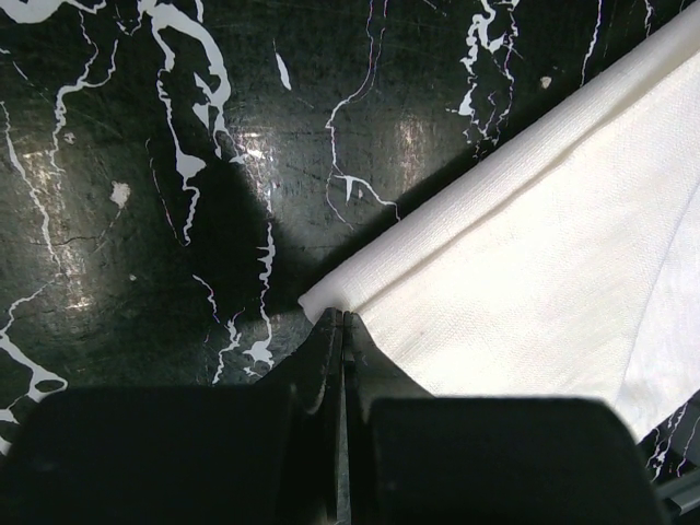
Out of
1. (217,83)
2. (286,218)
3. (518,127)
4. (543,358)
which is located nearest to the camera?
(217,83)

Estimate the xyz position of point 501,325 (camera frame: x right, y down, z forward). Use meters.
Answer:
(0.066, 0.026, 0.188)

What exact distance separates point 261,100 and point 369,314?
80mm

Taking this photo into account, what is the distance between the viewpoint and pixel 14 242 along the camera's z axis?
11.6 centimetres

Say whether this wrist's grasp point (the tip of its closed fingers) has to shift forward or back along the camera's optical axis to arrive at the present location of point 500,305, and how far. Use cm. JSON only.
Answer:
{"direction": "forward", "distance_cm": 3.3}

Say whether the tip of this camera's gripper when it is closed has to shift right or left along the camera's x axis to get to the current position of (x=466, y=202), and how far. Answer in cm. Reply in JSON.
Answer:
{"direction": "right", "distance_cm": 4.3}

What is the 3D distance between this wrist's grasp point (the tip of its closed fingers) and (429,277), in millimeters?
36

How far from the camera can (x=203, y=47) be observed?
11.7cm

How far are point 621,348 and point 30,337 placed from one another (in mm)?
272

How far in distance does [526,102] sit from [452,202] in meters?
0.051

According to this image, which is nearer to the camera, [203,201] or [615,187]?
[203,201]

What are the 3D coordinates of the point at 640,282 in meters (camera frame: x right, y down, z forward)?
(0.150, 0.008, 0.219)

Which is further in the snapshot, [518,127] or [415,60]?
[518,127]

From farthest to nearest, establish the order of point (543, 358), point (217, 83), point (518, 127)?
1. point (543, 358)
2. point (518, 127)
3. point (217, 83)

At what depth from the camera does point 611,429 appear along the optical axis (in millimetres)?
33

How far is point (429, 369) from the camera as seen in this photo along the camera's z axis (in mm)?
179

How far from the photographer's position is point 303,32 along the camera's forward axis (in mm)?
125

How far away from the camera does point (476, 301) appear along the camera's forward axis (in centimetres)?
17.6

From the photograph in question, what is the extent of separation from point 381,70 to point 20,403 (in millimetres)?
154

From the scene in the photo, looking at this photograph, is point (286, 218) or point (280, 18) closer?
point (280, 18)

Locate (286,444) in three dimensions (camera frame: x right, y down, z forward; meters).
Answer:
(-0.006, 0.016, 0.038)

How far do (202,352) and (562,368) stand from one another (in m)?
0.177

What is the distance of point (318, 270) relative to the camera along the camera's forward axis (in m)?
0.154

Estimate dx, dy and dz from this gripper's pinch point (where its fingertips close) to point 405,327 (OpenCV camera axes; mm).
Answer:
(23, 4, 15)

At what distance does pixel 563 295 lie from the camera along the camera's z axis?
19.8cm

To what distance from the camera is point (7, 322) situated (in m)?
0.122

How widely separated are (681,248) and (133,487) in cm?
27.5
